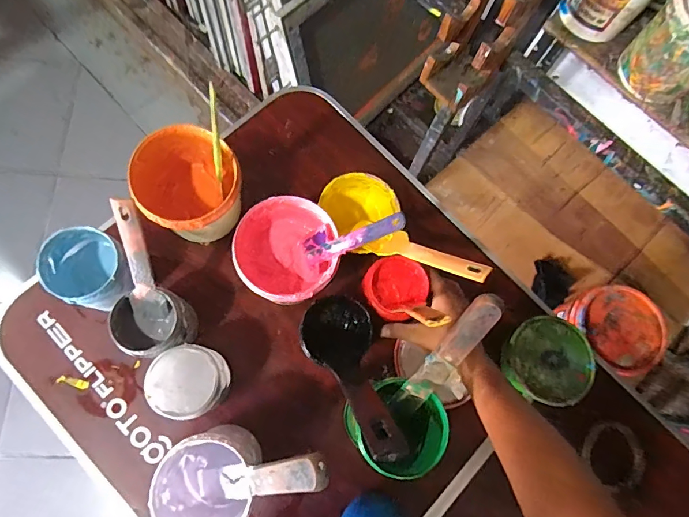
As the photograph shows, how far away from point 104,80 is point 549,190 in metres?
1.419

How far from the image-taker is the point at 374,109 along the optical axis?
4.272 feet

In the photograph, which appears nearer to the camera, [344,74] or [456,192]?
[344,74]

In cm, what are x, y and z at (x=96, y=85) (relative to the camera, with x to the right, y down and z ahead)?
(-78.2, -54.4, 134.1)

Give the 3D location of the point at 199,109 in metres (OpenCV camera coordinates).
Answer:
(-0.471, -0.484, 1.388)

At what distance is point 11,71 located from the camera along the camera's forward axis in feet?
4.286

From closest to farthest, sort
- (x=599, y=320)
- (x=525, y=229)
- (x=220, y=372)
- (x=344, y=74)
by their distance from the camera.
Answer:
(x=220, y=372) < (x=599, y=320) < (x=344, y=74) < (x=525, y=229)

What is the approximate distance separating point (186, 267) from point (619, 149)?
25.82 inches

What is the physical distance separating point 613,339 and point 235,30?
1.191 m

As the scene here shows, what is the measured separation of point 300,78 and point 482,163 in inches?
23.75

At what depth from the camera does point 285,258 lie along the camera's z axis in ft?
1.870

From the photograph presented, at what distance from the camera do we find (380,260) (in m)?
0.554

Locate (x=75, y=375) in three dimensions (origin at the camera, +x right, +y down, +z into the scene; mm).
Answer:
(-350, 153, 555)

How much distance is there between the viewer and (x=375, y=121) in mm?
1333

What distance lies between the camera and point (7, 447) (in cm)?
113.0

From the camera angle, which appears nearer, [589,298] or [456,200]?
[589,298]

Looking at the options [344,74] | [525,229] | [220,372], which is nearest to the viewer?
[220,372]

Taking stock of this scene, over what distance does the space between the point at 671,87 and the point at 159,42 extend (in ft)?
4.370

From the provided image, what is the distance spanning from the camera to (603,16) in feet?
2.021

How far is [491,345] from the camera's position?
0.640 metres

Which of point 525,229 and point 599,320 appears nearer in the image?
point 599,320

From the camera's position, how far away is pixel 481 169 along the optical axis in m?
1.262

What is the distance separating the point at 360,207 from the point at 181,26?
108.8cm
